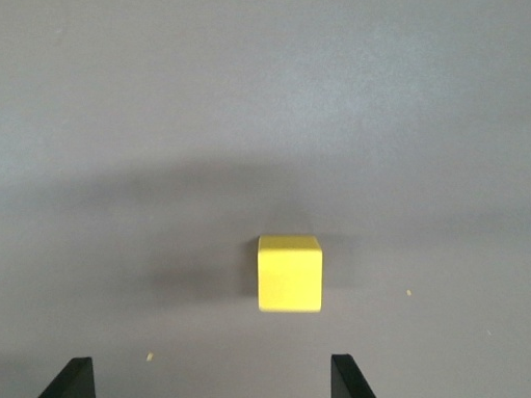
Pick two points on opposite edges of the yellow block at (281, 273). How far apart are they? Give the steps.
True size ≈ 4.8 cm
Edges: (258, 273), (321, 273)
Size in the image = 321 − 258 = 63 px
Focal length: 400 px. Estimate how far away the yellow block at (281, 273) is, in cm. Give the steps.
Depth = focal length × true size / size in the image = 400 × 4.8 / 63 = 30.5 cm
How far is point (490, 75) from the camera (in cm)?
31.5
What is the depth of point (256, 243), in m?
0.356
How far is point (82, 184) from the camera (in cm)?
35.5
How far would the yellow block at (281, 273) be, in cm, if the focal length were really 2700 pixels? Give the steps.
Depth = focal length × true size / size in the image = 2700 × 4.8 / 63 = 205.7 cm
